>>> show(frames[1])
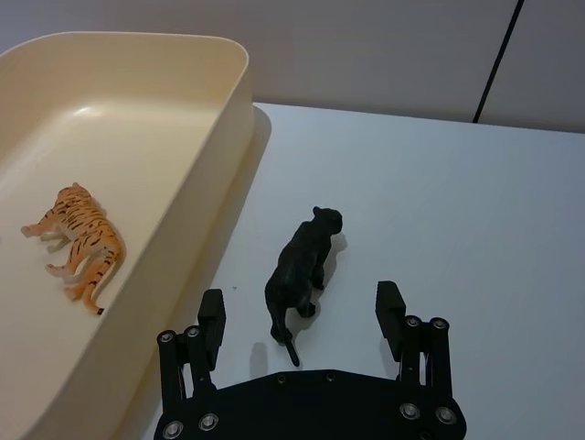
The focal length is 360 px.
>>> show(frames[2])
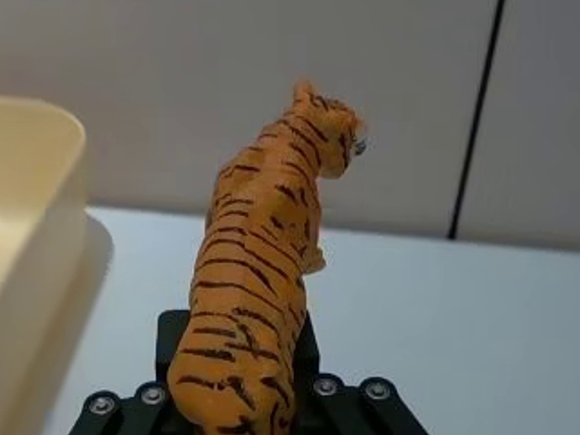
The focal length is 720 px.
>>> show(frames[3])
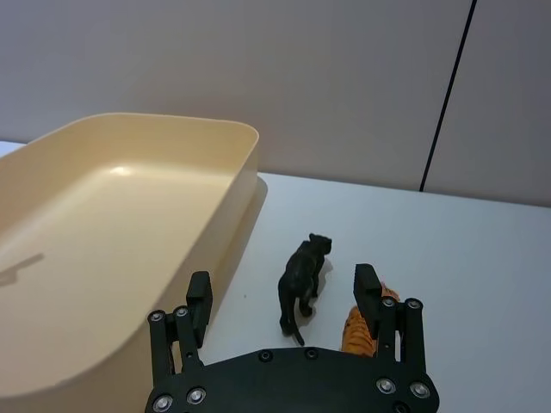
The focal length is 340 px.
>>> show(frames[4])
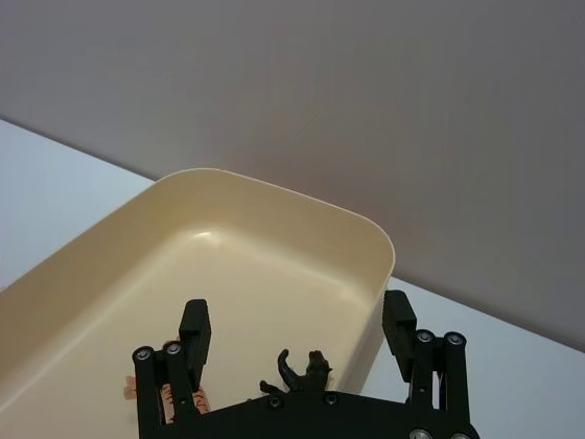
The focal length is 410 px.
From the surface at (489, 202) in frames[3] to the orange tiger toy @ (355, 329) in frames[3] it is 31.0 cm.
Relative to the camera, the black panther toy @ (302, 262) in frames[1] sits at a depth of 21.1 cm.
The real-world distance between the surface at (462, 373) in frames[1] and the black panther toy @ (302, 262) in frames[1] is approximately 11.6 cm.
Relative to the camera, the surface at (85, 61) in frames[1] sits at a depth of 36.9 cm.
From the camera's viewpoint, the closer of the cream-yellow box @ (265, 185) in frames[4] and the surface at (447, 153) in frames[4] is the surface at (447, 153) in frames[4].
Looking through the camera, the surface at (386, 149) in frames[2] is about 41.6 cm away.
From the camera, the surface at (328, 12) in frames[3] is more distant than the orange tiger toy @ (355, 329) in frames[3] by 13.4 cm.
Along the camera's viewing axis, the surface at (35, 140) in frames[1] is 36.7 cm out.
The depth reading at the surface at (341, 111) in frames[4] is 33.2 cm.
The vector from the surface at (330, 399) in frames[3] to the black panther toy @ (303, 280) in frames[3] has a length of 15.8 cm.
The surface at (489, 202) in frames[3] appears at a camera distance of 42.2 cm.
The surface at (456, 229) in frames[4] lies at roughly 34.6 cm from the camera.
